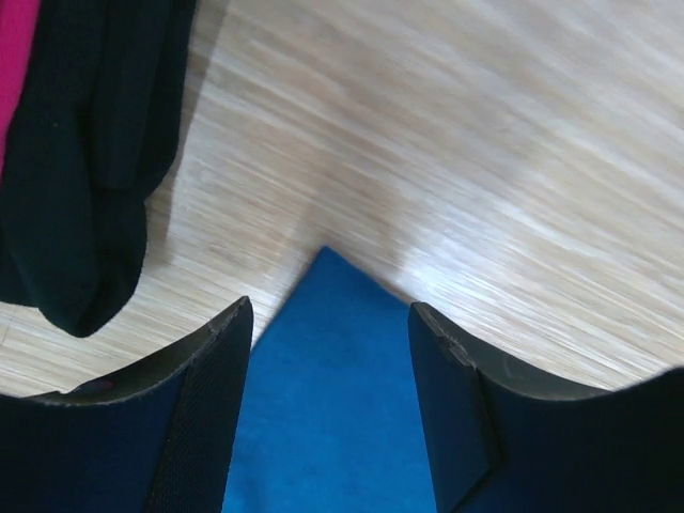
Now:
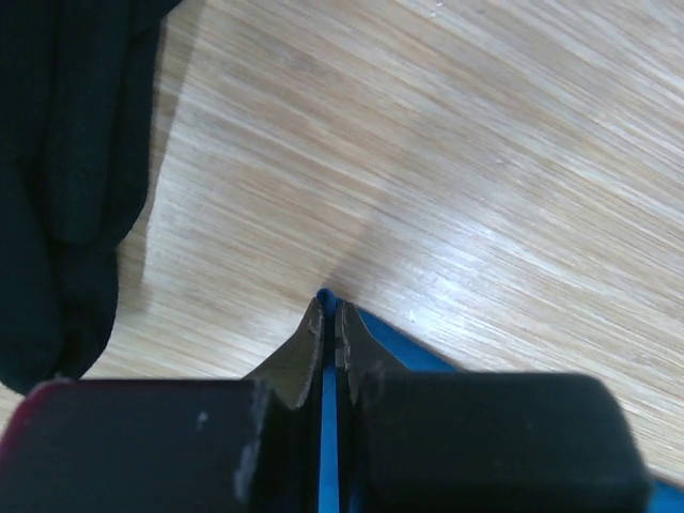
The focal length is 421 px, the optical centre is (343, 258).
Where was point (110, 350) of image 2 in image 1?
[136, 300]
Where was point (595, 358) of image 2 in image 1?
[583, 317]
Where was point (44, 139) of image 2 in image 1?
[95, 88]
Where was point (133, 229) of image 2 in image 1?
[162, 182]
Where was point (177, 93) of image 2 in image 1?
[209, 55]
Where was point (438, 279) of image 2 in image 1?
[442, 238]
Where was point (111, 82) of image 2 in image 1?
[156, 39]
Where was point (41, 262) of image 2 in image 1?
[85, 203]
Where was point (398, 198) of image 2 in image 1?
[407, 160]
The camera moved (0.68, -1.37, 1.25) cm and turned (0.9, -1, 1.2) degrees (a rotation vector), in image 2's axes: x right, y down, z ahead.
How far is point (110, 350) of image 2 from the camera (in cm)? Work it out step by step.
Match in image 1: (136, 300)
Lens distortion: small
With the camera's turn undone = (136, 300) rotated by (-0.9, 1, -1.2) degrees = (146, 311)
Parallax in y = 311 - 350 = -39 px
Pixels from centre = 311 - 258 = 53 px
Depth = (focal length * move down - pixels from centre * move ahead) / parallax = (421 * (-1.37) - 53 * 1.25) / (-39) = (-576.77 - 66.25) / (-39) = -643.02 / (-39) = 16.5 cm
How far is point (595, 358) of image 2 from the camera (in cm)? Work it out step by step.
Match in image 1: (583, 317)
Lens distortion: small
With the camera's turn undone = (583, 317) rotated by (-0.9, 1, -1.2) degrees = (595, 319)
Parallax in y = 319 - 358 = -39 px
Pixels from centre = 319 - 258 = 61 px
Depth = (focal length * move down - pixels from centre * move ahead) / parallax = (421 * (-1.37) - 61 * 1.25) / (-39) = (-576.77 - 76.25) / (-39) = -653.02 / (-39) = 16.7 cm
